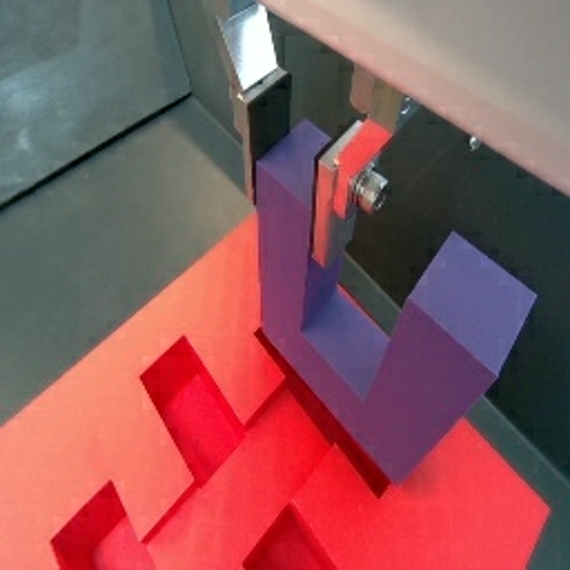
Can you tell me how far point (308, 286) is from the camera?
164 millimetres

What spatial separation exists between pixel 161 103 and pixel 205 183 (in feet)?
0.394

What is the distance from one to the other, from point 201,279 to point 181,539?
4.85 inches

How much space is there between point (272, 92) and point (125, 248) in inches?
9.69

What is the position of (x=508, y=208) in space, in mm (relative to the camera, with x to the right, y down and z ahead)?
(148, -37, 221)

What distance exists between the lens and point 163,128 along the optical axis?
411 mm

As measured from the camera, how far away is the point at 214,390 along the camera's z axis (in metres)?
0.233

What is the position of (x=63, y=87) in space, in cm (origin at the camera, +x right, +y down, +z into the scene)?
(-23.4, -16.1, 37.4)

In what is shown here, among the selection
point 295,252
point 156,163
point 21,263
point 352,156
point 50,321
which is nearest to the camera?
point 352,156

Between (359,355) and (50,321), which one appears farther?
(50,321)

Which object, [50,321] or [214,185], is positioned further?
[214,185]

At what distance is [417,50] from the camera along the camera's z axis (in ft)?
0.223

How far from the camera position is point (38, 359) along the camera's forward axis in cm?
27.8

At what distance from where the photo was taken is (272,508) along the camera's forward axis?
190 millimetres

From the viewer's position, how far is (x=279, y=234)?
154 millimetres

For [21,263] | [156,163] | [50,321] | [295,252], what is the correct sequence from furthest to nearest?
[156,163], [21,263], [50,321], [295,252]

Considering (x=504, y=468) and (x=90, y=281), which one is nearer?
(x=504, y=468)

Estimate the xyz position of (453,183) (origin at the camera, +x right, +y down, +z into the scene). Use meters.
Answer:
(0.123, -0.053, 0.243)

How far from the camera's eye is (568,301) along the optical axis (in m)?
0.211

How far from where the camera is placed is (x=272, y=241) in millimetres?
161

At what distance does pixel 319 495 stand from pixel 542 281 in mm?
172

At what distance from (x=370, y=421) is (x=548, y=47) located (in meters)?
0.140

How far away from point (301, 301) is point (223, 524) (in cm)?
10.1
